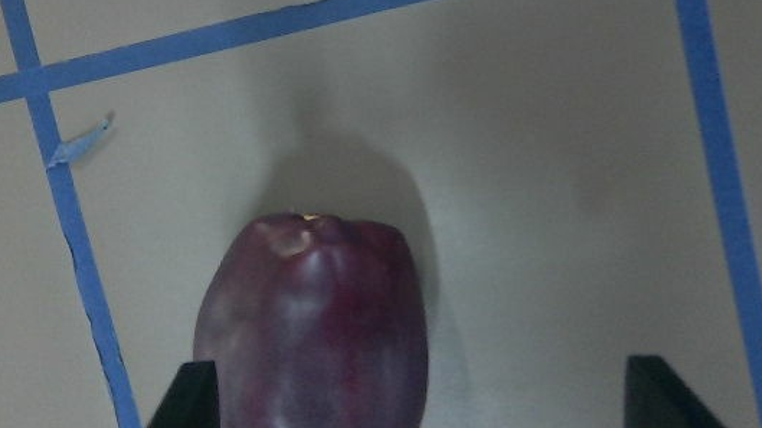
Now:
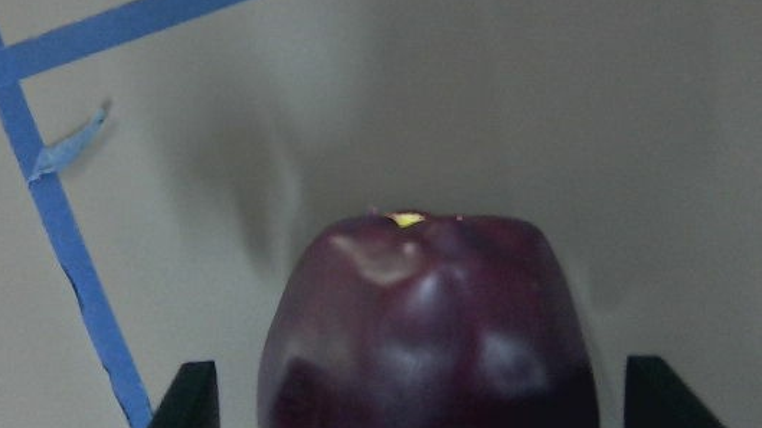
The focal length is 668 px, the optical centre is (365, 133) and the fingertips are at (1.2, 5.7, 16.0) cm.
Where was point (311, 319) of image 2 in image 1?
[240, 282]
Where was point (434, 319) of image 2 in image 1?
[314, 283]
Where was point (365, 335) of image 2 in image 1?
[267, 292]
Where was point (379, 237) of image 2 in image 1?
[287, 225]
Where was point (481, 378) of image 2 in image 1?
[345, 331]
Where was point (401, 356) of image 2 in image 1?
[289, 309]
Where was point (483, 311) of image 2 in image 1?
[350, 282]
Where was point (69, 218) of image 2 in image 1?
[74, 198]
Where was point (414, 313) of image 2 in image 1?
[301, 278]
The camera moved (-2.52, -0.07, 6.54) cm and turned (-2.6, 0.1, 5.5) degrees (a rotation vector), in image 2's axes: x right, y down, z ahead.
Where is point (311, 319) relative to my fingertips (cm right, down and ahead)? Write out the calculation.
Same point in image 1: (240, 282)
Lens distortion: small
Without the rotation = (240, 282) rotated by (2.6, -0.1, -5.5) degrees = (253, 262)
Shift in x = 253 - 311 = -58 px
Pixels from centre = 253 - 365 = -112 px
Depth = (focal length * move right - pixels from centre * move ahead) / shift = (668 * (-2.52) - (-112) * 6.54) / (-58) = (-1683.36 - (-732.48)) / (-58) = -950.88 / (-58) = 16.4 cm
Right of the camera = (x - centre x) * depth / focal length = (311 - 365) * 16.4 / 668 = -1.3 cm
Down from the camera = (y - centre y) * depth / focal length = (319 - 133) * 16.4 / 668 = 4.6 cm
From the fingertips = (right, down, depth) - fingertips = (-1.3, 4.6, 16.4) - (1.2, 5.7, 16.0) = (-2.5, -1.1, 0.4) cm
Between the fingers? maybe
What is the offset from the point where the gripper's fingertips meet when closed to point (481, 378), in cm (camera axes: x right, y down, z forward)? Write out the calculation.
Same point in image 1: (345, 331)
Lens distortion: small
Without the rotation = (345, 331) rotated by (2.6, -0.1, -5.5) degrees = (361, 300)
Shift in x = 361 - 481 = -120 px
Pixels from centre = 361 - 365 = -4 px
Depth = (focal length * move right - pixels from centre * move ahead) / shift = (668 * (-2.52) - (-4) * 6.54) / (-120) = (-1683.36 - (-26.16)) / (-120) = -1657.2 / (-120) = 13.8 cm
Right of the camera = (x - centre x) * depth / focal length = (481 - 365) * 13.8 / 668 = 2.4 cm
Down from the camera = (y - centre y) * depth / focal length = (378 - 133) * 13.8 / 668 = 5.1 cm
From the fingertips = (right, down, depth) - fingertips = (2.4, 5.1, 13.8) - (1.2, 5.7, 16.0) = (1.2, -0.6, -2.2) cm
Between the fingers? yes
